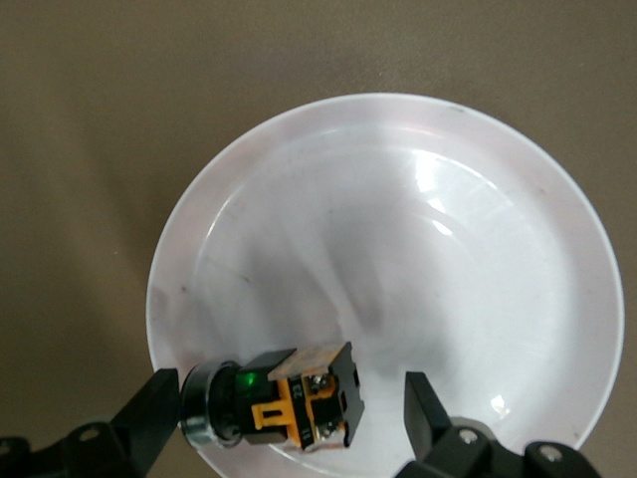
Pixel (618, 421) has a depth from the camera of 16.8 centimeters.
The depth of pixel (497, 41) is 14.5 centimeters.
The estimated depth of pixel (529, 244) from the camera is 15.3 centimeters.
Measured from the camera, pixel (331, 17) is 14.8 centimeters away.
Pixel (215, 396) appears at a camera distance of 14.2 centimeters.
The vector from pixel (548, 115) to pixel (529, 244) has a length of 5.1 centimeters.
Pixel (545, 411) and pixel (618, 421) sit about 3.8 centimeters from each other.
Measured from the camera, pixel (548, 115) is 14.9 centimeters away.
